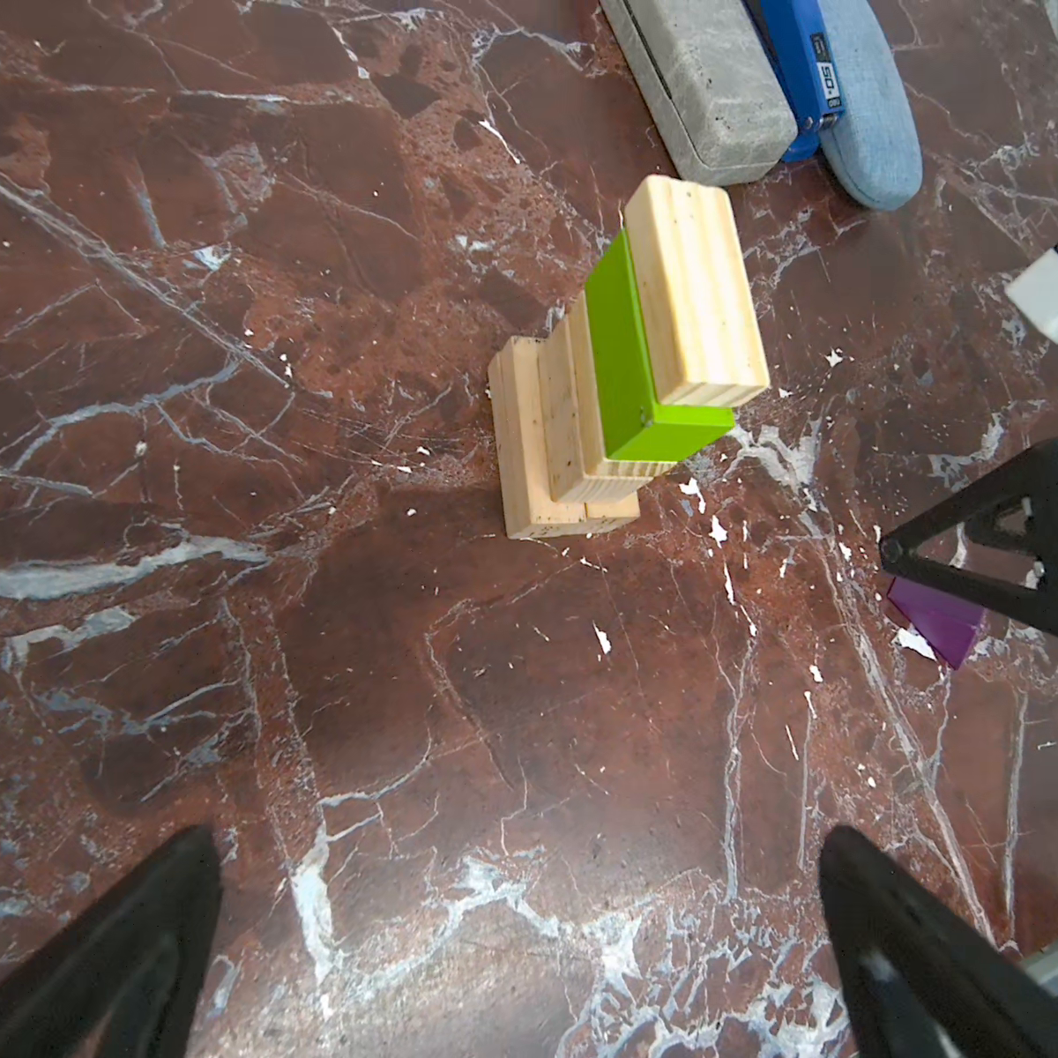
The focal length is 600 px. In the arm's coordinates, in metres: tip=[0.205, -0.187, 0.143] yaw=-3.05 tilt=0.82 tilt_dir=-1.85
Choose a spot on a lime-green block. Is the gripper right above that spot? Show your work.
Lime-green block: at (626, 367)
Going straight down, the gripper lands at: (384, 782)
Error right in the image ≈ 0.051 m
Error up in the image ≈ 0.116 m
Image right, in the arm's axes = (cos(yaw), sin(yaw)) = (cos(-3.05), sin(-3.05)) = (-0.996, -0.091)
Image up, in the arm's axes = (-sin(yaw), cos(yaw)) = (0.091, -0.996)
Move = error right × image right + error up × image up = 0.051 × (-0.996, -0.091) + 0.116 × (0.091, -0.996) = (-0.040, -0.120) m
Goal = tip + move = (0.205, -0.187) + (-0.040, -0.120) = (0.165, -0.307) m
Length of the move = √((-0.040)² + (-0.120)²) = 0.126 m
Lined up (within 0.02 m)? 0.126 ≥ 0.02, so no
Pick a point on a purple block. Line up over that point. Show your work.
Purple block: at (941, 622)
Going straight down, the gripper lands at: (384, 782)
Error right in the image ≈ 0.286 m
Error up in the image ≈ 0.063 m
Image right, in the arm's axes = (cos(yaw), sin(yaw)) = (cos(-3.05), sin(-3.05)) = (-0.996, -0.091)
Image up, in the arm's axes = (-sin(yaw), cos(yaw)) = (0.091, -0.996)
Move = error right × image right + error up × image up = 0.286 × (-0.996, -0.091) + 0.063 × (0.091, -0.996) = (-0.279, -0.089) m
Goal = tip + move = (0.205, -0.187) + (-0.279, -0.089) = (-0.074, -0.276) m
Length of the move = √((-0.279)² + (-0.089)²) = 0.293 m
Lined up already (within 0.02 m)? 0.293 ≥ 0.02, so no
